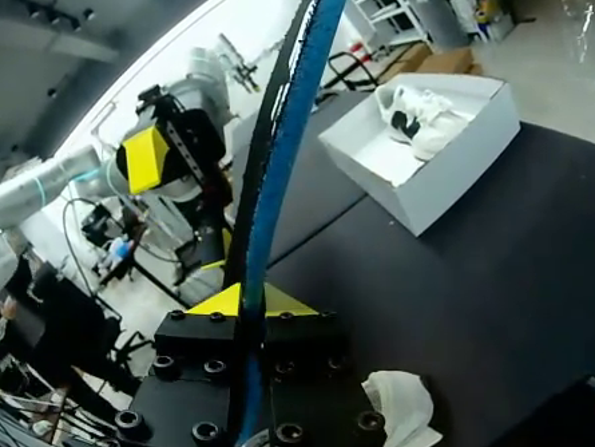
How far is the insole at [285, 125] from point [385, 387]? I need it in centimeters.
19.7
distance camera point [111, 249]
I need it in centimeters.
165.5
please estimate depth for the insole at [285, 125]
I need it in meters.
0.068
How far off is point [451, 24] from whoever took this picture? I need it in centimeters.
228.4
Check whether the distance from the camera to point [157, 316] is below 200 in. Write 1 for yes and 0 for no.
1
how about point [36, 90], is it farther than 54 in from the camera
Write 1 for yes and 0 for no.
1
